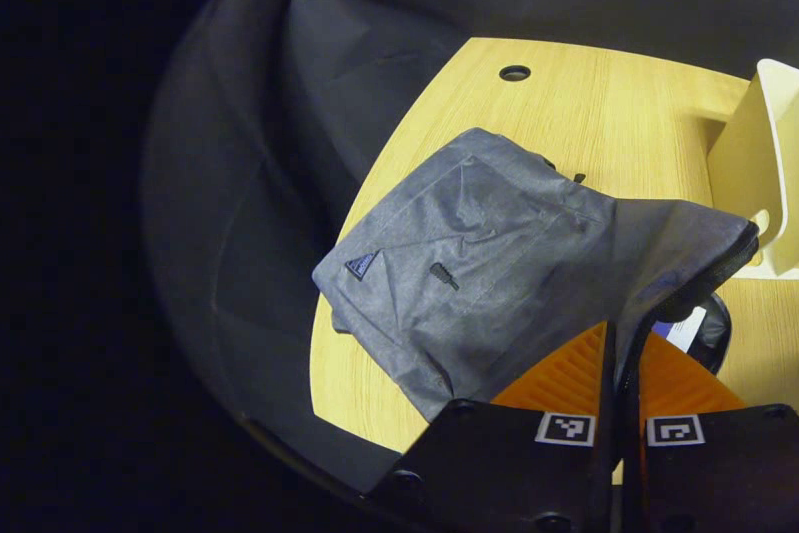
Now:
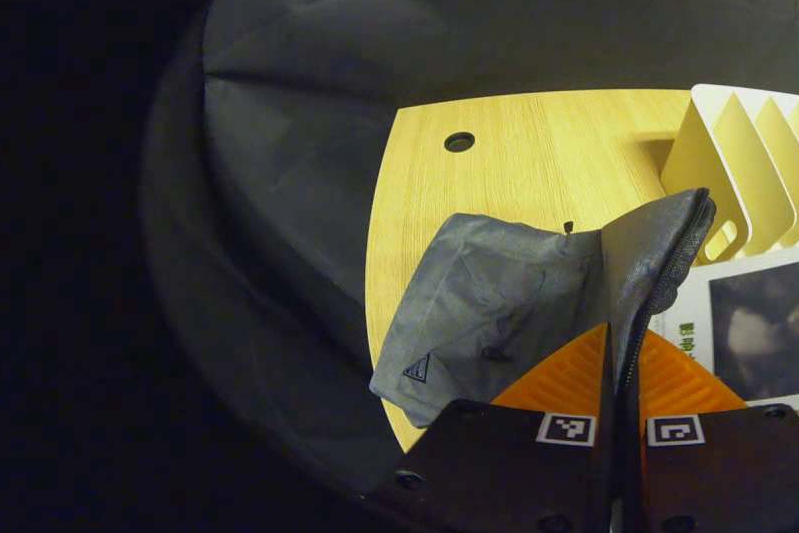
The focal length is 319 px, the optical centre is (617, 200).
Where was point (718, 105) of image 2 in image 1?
[787, 90]
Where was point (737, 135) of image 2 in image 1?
out of view
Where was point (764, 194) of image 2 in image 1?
out of view
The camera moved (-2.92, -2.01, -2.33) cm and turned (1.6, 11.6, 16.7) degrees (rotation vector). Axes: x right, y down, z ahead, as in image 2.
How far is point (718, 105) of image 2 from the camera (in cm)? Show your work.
Match in image 1: (787, 90)
Lens distortion: too large to triangulate
Depth ≈ 21.6 cm
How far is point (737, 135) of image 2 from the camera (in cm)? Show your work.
Match in image 1: out of view, so can't triangulate
Depth ≈ 21.6 cm
